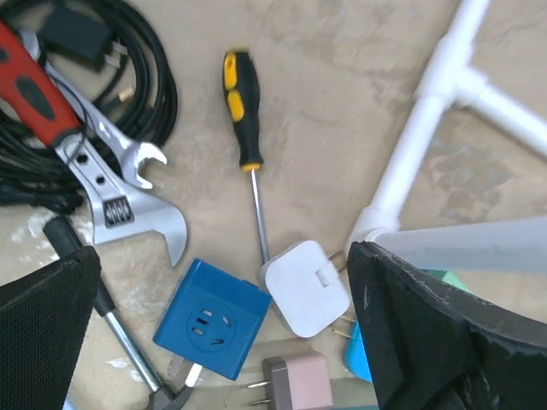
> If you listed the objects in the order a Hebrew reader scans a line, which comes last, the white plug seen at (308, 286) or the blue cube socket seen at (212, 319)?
the blue cube socket
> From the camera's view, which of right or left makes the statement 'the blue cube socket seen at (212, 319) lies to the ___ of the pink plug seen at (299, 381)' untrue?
right
